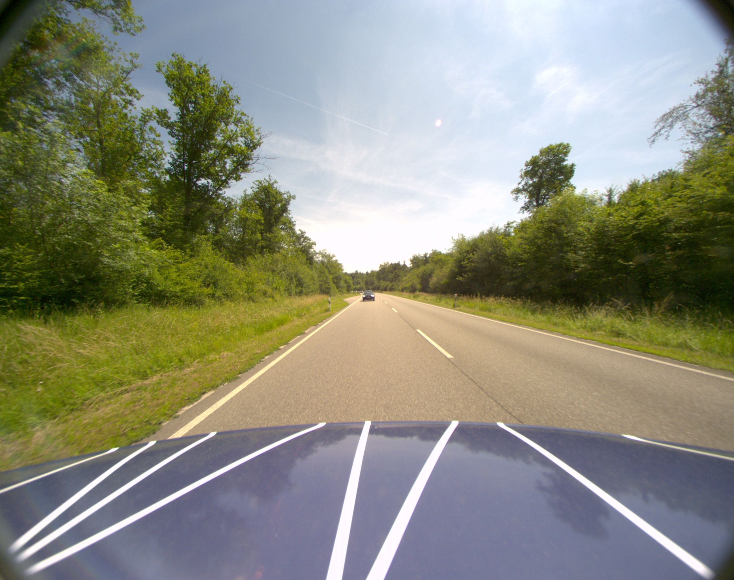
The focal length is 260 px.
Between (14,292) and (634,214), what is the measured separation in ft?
73.2

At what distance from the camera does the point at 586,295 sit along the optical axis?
49.8 feet

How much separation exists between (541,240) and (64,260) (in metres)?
25.7

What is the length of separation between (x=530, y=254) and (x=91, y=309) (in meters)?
25.5

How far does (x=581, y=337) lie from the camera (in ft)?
27.7

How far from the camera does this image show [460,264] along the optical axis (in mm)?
31492

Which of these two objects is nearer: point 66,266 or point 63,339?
point 63,339

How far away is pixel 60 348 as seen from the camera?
538cm

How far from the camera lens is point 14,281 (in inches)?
255

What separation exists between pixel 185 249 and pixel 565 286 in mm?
26077

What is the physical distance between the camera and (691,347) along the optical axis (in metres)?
6.56

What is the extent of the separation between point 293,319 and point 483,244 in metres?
24.7

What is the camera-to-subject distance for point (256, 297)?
64.3 ft

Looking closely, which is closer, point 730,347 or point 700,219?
point 730,347

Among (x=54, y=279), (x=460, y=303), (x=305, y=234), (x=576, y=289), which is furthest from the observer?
(x=305, y=234)

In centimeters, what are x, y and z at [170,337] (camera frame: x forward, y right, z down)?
(743, -570, 127)

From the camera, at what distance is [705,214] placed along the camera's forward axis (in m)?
9.52

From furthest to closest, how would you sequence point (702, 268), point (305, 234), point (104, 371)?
point (305, 234)
point (702, 268)
point (104, 371)

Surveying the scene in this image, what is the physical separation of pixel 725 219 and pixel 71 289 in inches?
831

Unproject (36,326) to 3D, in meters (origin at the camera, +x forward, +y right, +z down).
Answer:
(6.58, -8.47, 0.86)

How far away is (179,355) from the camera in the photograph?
6.60 metres

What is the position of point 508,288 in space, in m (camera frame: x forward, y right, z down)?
(21.24, 11.51, -0.39)

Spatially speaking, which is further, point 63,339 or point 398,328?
point 398,328
